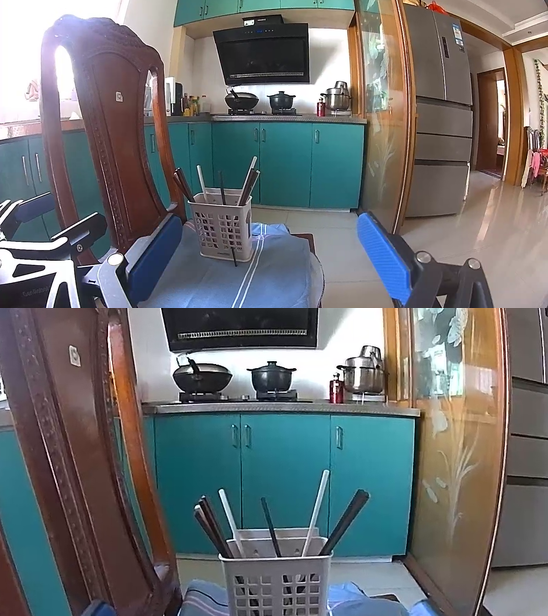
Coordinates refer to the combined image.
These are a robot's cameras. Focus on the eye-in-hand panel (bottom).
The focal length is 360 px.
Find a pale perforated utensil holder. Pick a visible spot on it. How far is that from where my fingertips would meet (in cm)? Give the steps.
Where the fingertips would meet: pixel (260, 595), depth ~ 13.1 cm
Pale perforated utensil holder: pixel (277, 604), depth ~ 46.8 cm
Forward = object depth - fingertip depth = 46.8 - 13.1 = 33.7 cm
Right of the fingertips ~ 2.2 cm
Down from the fingertips ~ 10.3 cm
Straight-line distance = sqrt(forward**2 + right**2 + down**2) = sqrt(33.7**2 + 2.2**2 + 10.3**2) = 35.3 cm
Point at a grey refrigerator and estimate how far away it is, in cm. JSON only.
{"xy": [540, 405], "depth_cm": 137.4}
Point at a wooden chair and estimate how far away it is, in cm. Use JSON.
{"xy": [44, 388], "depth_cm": 27.5}
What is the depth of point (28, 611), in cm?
21.0
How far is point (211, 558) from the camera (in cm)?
184.9
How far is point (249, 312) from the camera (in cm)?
187.1
